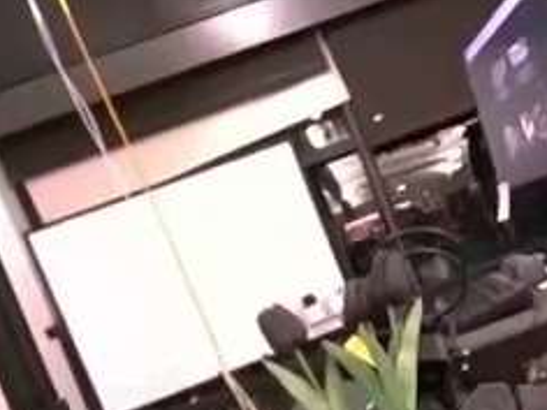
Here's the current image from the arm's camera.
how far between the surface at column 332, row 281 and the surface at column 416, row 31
1.36 metres
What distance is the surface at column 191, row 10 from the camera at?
3.80 metres
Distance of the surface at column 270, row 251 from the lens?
3.47 metres
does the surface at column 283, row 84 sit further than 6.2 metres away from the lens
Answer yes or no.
no
